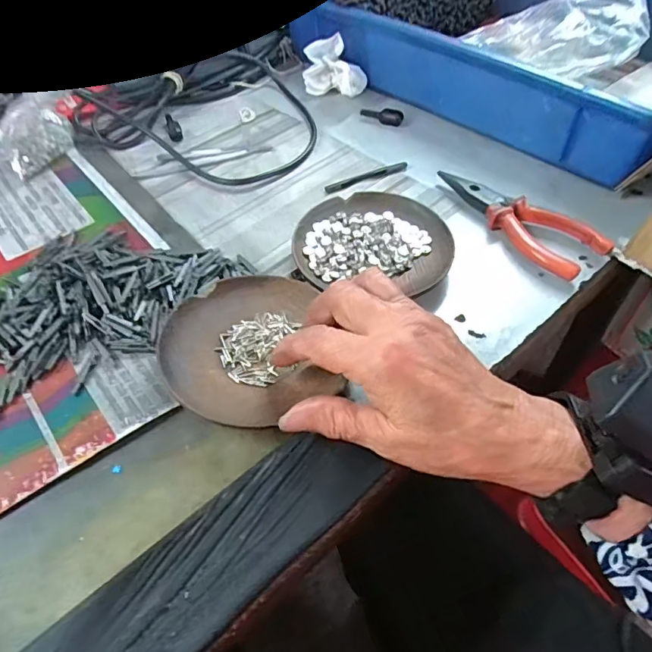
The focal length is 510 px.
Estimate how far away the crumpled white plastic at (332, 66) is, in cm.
53.8
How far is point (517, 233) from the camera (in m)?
0.39
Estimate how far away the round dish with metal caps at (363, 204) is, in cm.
38.2
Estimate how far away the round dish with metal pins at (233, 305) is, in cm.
31.0
